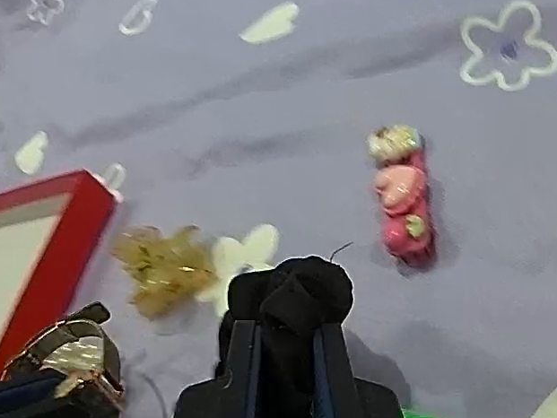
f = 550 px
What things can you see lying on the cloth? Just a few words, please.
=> Pink hair clip, yellowish translucent item, watch, red-edged object
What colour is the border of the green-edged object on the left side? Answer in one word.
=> Red
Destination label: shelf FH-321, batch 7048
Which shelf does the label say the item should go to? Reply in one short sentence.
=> The item should go to shelf FH-321.
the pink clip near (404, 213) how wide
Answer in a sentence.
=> The pink clip near (404, 213) has a width of 0.019 m.
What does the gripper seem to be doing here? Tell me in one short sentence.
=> It seems to be holding or reaching for a dark, bunched-up item above a patterned cloth.
